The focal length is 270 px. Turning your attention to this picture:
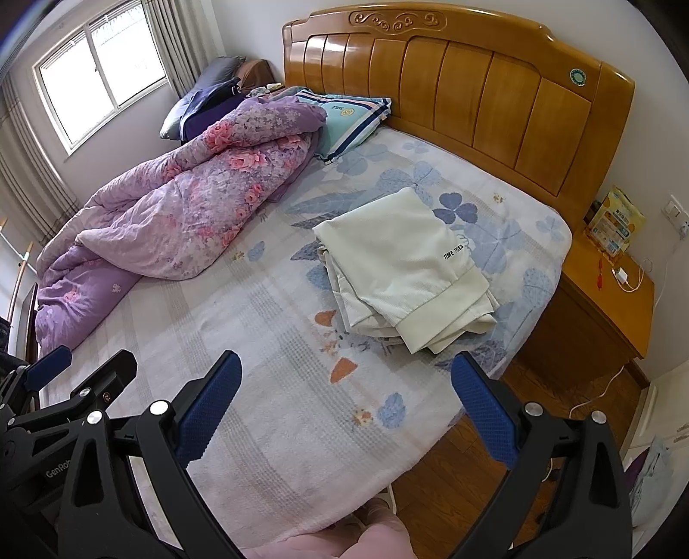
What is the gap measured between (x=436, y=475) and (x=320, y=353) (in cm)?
72.4

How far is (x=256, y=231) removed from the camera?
0.808 meters

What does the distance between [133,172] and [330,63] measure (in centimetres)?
111.0

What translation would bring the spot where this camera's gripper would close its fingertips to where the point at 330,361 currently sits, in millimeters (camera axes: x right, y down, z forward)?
(-31, 133, 430)

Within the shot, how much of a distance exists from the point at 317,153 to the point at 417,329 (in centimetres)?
83.1

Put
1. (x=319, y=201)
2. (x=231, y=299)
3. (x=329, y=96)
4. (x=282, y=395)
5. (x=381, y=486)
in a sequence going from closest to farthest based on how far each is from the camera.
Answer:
(x=381, y=486) → (x=282, y=395) → (x=231, y=299) → (x=319, y=201) → (x=329, y=96)

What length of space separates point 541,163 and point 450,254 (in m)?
0.522

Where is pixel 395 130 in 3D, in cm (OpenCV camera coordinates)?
(22.3, -66.8, 102.0)

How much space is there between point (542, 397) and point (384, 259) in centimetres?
102.1

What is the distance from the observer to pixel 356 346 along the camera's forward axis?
572 millimetres

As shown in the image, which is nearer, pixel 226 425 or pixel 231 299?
pixel 226 425

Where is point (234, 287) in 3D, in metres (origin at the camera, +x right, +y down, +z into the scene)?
(-0.305, 0.013, 0.700)

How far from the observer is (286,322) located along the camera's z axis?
61.9 cm

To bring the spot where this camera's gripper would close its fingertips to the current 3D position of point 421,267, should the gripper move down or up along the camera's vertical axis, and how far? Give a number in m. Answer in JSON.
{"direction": "up", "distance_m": 0.067}

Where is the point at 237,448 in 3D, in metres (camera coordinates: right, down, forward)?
(-0.228, 0.357, 0.460)

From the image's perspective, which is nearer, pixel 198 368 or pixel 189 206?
pixel 198 368

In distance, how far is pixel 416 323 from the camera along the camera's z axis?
0.477 meters

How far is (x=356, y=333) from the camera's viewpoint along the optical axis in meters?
0.539

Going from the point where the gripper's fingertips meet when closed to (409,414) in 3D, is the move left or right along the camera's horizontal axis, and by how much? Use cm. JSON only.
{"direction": "right", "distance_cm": 13.0}

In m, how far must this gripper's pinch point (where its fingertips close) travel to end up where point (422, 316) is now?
0.386

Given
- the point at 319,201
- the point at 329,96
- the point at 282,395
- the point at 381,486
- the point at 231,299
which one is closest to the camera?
the point at 381,486

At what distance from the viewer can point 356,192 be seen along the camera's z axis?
33.38 inches

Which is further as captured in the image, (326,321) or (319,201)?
(319,201)

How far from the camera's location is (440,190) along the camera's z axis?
0.797 meters

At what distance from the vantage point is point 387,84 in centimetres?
89.0

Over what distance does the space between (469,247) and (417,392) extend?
16.26 inches

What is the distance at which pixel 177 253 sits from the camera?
72.2 cm
